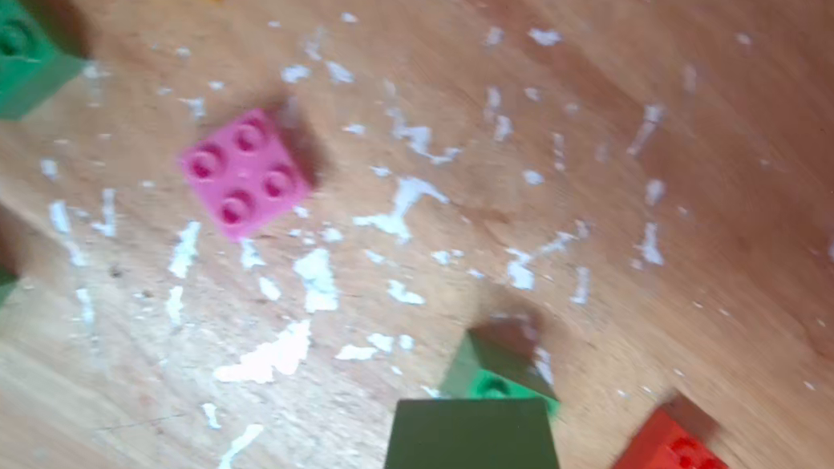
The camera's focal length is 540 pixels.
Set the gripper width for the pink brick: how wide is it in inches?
1.3 in
